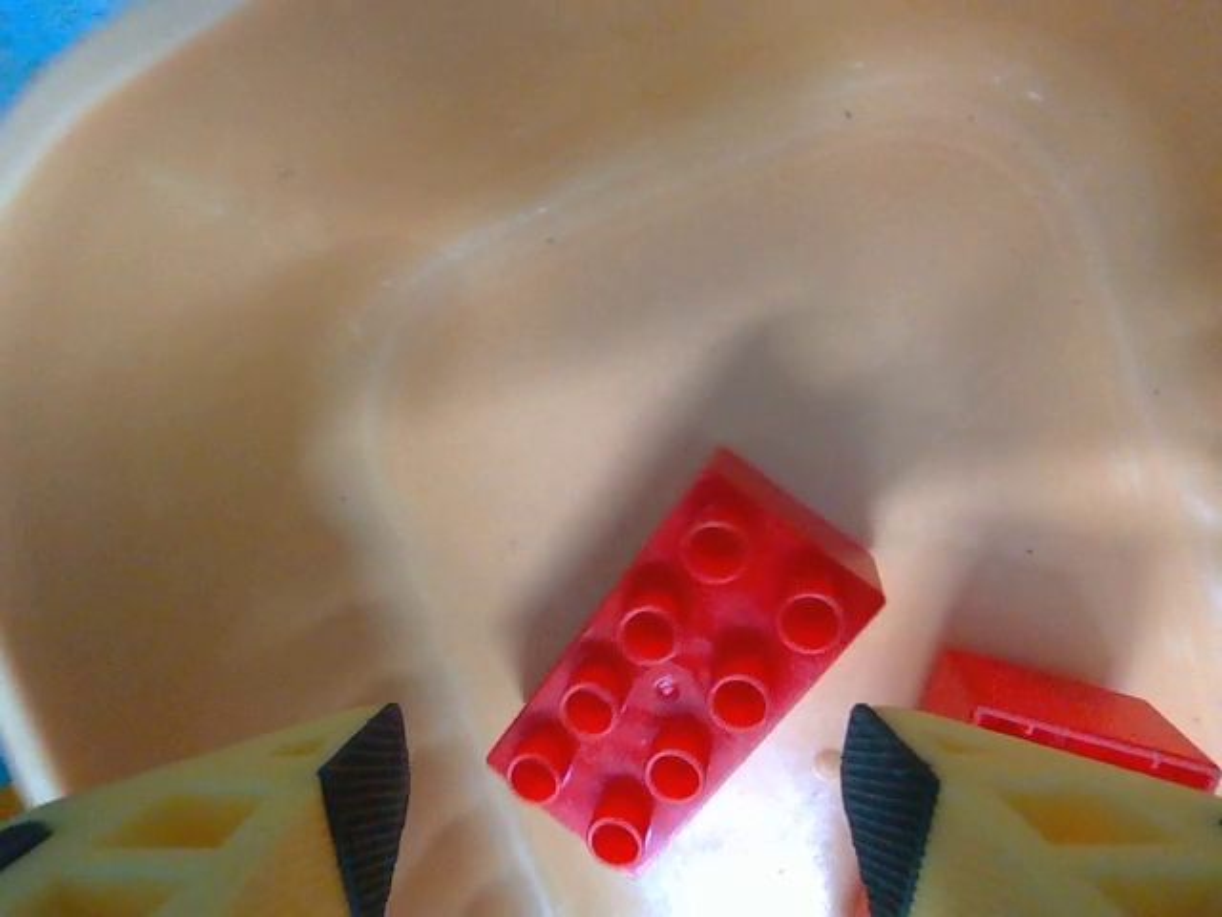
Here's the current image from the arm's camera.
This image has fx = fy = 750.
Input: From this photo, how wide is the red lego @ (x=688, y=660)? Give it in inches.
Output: about 1.2 inches
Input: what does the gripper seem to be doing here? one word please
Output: grasping
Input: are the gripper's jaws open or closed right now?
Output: open
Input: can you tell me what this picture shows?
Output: a gripper with yellow fingers and black ridged tips is reaching over red toy bricks in a tan container.
